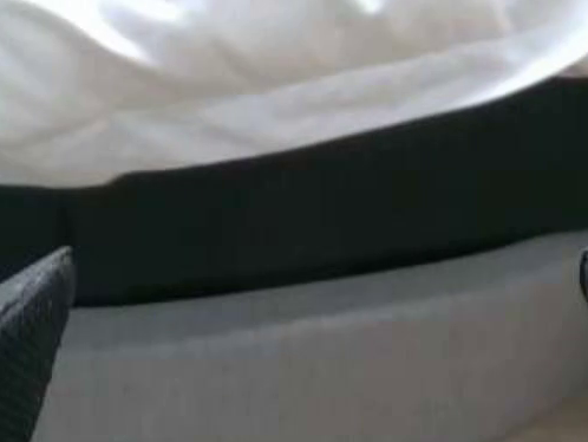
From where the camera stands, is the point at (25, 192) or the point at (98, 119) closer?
The point at (98, 119)

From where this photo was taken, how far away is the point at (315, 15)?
405 millimeters

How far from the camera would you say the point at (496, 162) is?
577 millimeters

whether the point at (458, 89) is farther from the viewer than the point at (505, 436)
No

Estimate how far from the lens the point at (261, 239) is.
519 millimeters

